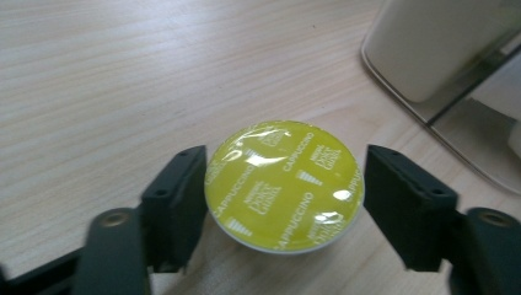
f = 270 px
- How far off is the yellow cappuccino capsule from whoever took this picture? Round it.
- 0.08m
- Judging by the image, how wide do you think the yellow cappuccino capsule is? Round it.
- 0.05m
